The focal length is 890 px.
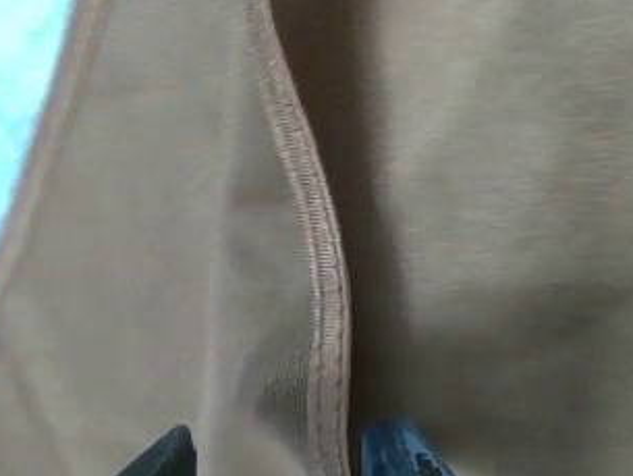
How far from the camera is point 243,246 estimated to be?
164 millimetres

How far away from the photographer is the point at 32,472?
0.795ft

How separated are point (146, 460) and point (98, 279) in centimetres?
8.5

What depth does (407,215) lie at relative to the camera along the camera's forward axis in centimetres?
14.2

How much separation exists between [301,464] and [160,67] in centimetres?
7.8

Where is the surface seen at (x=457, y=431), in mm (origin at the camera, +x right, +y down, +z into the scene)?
(24, 33, 149)

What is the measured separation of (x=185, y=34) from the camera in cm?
16.0

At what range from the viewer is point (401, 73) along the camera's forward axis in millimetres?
136

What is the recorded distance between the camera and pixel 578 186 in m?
0.124

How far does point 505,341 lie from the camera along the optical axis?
0.453 feet

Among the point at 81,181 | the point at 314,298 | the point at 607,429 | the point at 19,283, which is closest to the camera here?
the point at 607,429

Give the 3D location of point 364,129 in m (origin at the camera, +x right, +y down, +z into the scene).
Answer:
(0.008, -0.017, 0.143)

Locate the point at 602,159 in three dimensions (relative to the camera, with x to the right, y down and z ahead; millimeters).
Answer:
(39, -11, 120)

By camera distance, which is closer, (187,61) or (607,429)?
(607,429)

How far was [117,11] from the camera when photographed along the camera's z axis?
169mm

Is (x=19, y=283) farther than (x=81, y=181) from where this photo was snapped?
Yes

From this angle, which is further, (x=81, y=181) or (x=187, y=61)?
(x=81, y=181)

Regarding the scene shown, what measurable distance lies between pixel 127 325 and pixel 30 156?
1.69 inches

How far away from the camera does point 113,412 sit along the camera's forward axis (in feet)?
0.688

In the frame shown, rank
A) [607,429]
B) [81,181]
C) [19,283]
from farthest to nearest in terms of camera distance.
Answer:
[19,283] > [81,181] > [607,429]

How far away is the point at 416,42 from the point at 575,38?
0.025m

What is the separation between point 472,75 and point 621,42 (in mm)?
22

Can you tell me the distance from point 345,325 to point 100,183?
0.068 metres
